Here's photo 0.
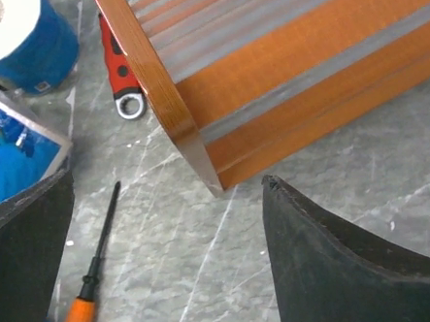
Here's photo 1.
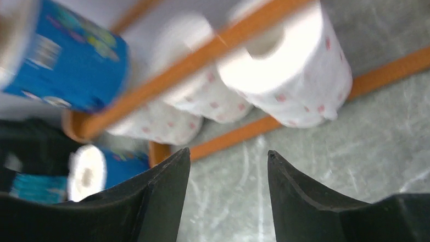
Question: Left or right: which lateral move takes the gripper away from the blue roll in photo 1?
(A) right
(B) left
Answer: A

